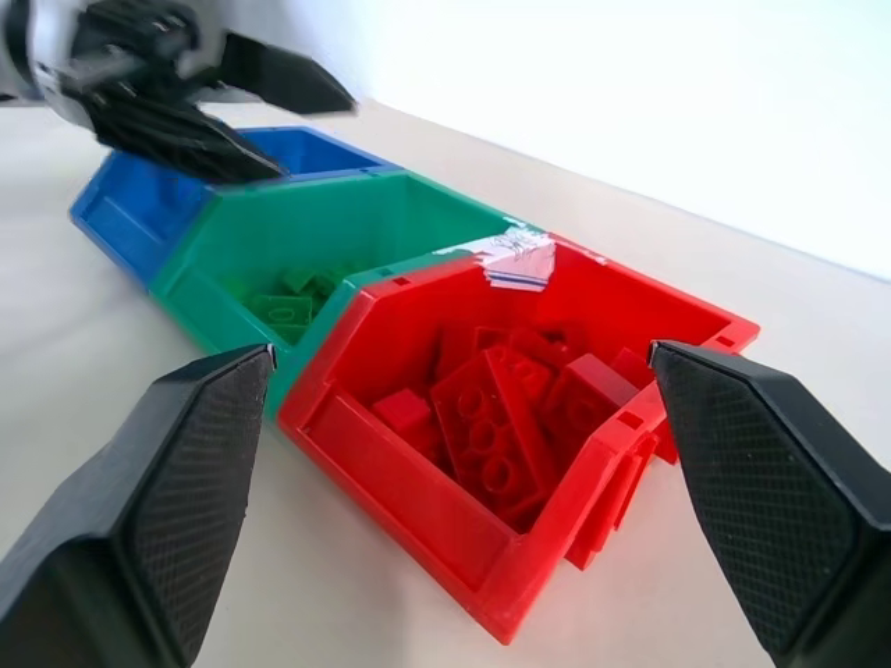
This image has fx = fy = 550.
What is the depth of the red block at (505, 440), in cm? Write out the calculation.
Actual size: about 3.4 cm
Endpoints: (453, 462), (538, 427)
Size in the image = sqrt((538 - 453)^2 + (462 - 427)^2) = 92 px
Depth = focal length * actual size / size in the image = 550 * 3.4 / 92 = 20.3 cm
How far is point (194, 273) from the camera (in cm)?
27.1
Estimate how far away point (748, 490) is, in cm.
7.2
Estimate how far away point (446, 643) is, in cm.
17.5
